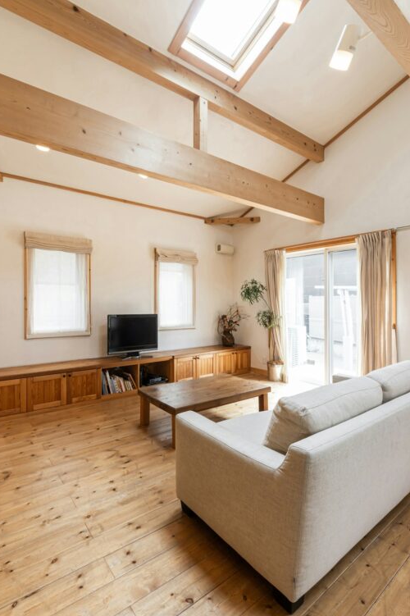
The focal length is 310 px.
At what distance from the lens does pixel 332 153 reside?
14.8 feet

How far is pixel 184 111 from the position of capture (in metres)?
3.38

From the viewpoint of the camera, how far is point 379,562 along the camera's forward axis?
162 cm

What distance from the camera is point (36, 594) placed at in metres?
1.29

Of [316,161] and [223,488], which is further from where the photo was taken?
[316,161]

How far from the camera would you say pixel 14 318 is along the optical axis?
3.58m

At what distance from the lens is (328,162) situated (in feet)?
15.0

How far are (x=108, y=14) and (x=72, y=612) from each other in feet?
12.4

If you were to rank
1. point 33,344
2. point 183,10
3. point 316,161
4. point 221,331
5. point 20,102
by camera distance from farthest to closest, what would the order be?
point 221,331 → point 316,161 → point 33,344 → point 183,10 → point 20,102

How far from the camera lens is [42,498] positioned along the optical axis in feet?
6.37

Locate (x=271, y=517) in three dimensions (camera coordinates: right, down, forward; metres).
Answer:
(0.27, 0.88, 1.30)

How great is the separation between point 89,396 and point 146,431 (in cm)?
117

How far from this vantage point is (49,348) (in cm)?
385

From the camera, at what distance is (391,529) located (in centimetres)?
187

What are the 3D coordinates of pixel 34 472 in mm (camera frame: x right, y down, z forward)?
(-1325, 1275, 2224)

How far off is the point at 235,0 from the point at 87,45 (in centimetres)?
145

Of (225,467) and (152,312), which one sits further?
(152,312)

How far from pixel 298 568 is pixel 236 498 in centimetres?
34

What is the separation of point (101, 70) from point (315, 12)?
197cm

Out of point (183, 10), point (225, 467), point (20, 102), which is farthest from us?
point (183, 10)

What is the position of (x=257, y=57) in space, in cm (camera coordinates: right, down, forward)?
(49, -244, 310)

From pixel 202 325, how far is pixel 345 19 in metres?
4.14
